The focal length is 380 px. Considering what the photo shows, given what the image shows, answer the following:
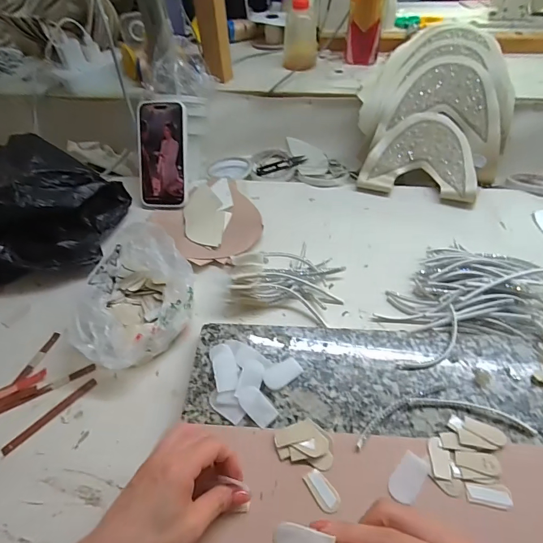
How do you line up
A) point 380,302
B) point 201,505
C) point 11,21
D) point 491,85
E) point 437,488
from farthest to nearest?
point 11,21, point 491,85, point 380,302, point 437,488, point 201,505

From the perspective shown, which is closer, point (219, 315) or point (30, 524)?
point (30, 524)

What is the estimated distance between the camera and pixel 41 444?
40.6 centimetres

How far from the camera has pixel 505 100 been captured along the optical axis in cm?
62.3

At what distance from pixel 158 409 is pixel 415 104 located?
610 mm

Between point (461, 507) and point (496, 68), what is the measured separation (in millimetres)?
641

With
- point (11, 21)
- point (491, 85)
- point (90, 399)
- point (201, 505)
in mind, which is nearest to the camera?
point (201, 505)

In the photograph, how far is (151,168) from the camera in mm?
640

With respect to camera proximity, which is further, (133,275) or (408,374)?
(133,275)

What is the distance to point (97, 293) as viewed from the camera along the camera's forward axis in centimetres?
50.3

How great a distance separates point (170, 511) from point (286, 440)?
0.415 ft

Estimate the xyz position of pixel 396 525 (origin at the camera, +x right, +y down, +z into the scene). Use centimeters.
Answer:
(7.6, 15.4, 23.1)

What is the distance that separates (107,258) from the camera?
0.52 m

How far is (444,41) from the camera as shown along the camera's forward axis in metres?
0.66

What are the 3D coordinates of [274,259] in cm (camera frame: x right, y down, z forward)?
(0.4, -1.7, 56.2)

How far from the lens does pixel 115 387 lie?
44.6 cm

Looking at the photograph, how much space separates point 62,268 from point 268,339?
331 mm

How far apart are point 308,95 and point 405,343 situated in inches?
19.41

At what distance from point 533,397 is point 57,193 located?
67.3cm

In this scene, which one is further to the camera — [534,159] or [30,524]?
[534,159]

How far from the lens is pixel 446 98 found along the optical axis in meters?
0.64

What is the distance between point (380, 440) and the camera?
368 millimetres

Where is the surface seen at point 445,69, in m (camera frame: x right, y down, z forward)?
(0.290, -0.336, 0.636)
